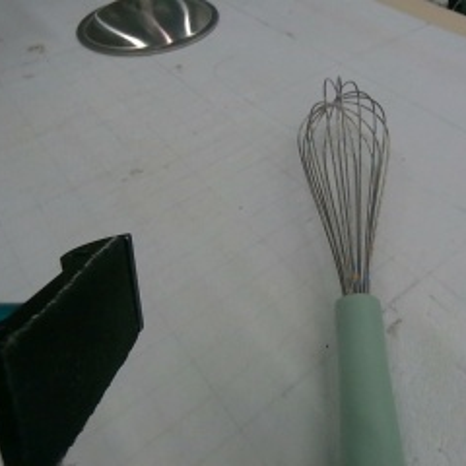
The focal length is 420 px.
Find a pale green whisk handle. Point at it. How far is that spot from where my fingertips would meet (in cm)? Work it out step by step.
Where the fingertips would meet: at (324, 257), depth ≈ 11.2 cm
Pale green whisk handle: at (369, 430), depth ≈ 16.0 cm
Ahead = object depth - fingertip depth = 16.0 - 11.2 = 4.8 cm
Right of the fingertips ≈ 2.1 cm
Down from the fingertips ≈ 6.9 cm
Straight-line distance = √(ahead² + right² + down²) = √(4.8² + 2.1² + 6.9²) = 8.7 cm
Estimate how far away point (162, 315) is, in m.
0.22
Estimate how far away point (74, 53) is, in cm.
41.0
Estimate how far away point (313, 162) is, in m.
0.29
